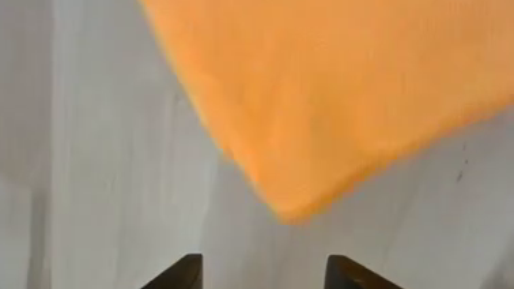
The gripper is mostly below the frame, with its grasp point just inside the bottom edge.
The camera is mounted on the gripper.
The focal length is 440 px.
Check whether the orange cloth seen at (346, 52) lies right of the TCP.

yep

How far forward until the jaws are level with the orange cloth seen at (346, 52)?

approx. 0.086 metres

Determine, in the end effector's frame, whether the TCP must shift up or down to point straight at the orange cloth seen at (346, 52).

up

